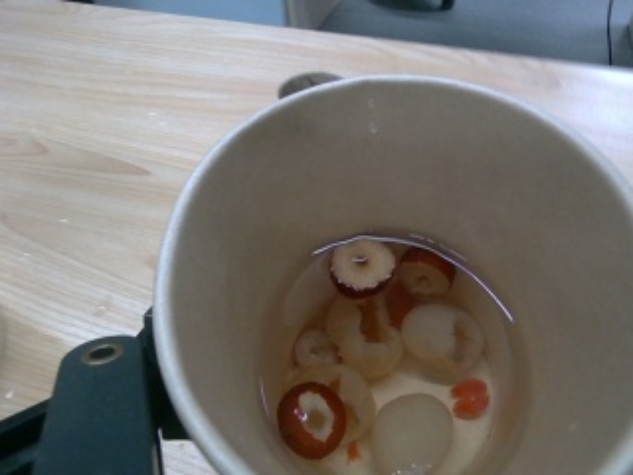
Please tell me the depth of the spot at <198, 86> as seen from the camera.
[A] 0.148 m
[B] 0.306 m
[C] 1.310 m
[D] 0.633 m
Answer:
B
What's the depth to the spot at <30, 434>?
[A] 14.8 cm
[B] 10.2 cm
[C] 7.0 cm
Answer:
C
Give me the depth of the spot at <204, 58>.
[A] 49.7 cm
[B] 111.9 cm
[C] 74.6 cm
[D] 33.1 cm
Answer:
D
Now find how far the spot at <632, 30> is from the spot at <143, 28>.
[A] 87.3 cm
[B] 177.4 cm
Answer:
B
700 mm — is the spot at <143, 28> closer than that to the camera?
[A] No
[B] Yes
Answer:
B
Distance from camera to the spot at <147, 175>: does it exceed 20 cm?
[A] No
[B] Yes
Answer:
B
